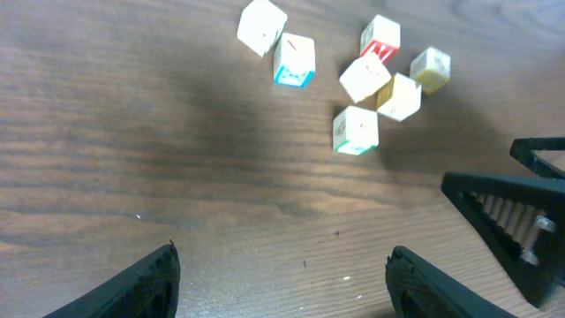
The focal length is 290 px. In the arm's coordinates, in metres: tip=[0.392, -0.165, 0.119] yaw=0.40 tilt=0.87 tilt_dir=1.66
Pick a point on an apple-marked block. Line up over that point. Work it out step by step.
Apple-marked block: pixel (356, 123)
Where the gripper would land: (223, 264)
Gap right in the picture ≈ 0.098 m
Gap up in the picture ≈ 0.113 m
Picture right, in the arm's axes = (cos(yaw), sin(yaw)) = (cos(0.40), sin(0.40)) = (0.921, 0.389)
Picture up, in the arm's axes = (-sin(yaw), cos(yaw)) = (-0.389, 0.921)
Move = gap right × picture right + gap up × picture up = 0.098 × (0.921, 0.389) + 0.113 × (-0.389, 0.921) = (0.046, 0.142) m
Goal = tip + move = (0.392, -0.165) + (0.046, 0.142) = (0.438, -0.023) m
Length of the move = √(0.046² + 0.142²) = 0.149 m
Lined up before moving (within 0.02 m)? 0.149 ≥ 0.02, so no
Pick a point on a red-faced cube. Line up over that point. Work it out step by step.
Red-faced cube: pixel (381, 34)
Where the gripper would land: (223, 264)
Gap right in the picture ≈ 0.135 m
Gap up in the picture ≈ 0.219 m
Picture right, in the arm's axes = (cos(yaw), sin(yaw)) = (cos(0.40), sin(0.40)) = (0.921, 0.389)
Picture up, in the arm's axes = (-sin(yaw), cos(yaw)) = (-0.389, 0.921)
Move = gap right × picture right + gap up × picture up = 0.135 × (0.921, 0.389) + 0.219 × (-0.389, 0.921) = (0.039, 0.254) m
Goal = tip + move = (0.392, -0.165) + (0.039, 0.254) = (0.431, 0.089) m
Length of the move = √(0.039² + 0.254²) = 0.257 m
Lined up before moving (within 0.02 m)? 0.257 ≥ 0.02, so no
